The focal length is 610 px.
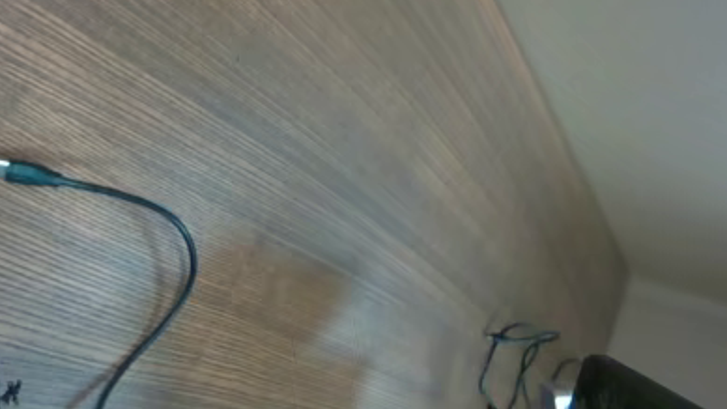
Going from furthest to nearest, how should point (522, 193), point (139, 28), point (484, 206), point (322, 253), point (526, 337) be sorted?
point (526, 337) > point (522, 193) > point (484, 206) > point (322, 253) > point (139, 28)

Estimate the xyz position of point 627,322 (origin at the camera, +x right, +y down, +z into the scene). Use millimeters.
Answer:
(461, 206, 1145)

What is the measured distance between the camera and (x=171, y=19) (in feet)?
0.91

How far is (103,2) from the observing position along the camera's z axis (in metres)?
0.25

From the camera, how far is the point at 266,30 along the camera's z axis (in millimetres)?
328

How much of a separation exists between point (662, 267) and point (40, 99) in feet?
3.38

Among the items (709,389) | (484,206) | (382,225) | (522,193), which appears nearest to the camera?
(382,225)

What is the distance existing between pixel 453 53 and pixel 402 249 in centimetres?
16.4

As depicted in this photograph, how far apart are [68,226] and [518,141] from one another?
479 mm

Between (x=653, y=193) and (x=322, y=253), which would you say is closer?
(x=322, y=253)

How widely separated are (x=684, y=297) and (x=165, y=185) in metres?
1.06

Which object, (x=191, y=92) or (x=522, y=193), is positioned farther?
(x=522, y=193)

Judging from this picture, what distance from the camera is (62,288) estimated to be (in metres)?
0.26

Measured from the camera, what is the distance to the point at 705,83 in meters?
0.54

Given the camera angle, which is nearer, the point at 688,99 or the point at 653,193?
the point at 688,99

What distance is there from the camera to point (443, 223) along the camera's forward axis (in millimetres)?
543

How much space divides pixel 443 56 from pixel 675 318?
841 mm

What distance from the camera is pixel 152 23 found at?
0.27m

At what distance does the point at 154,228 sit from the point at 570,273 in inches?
27.15

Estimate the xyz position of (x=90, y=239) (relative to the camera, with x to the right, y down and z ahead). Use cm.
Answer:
(-12.6, 1.7, 27.0)

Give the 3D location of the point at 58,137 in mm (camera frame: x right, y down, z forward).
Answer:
(-131, -29, 246)

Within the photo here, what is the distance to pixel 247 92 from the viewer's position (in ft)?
1.08

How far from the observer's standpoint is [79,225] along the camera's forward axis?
0.864 ft
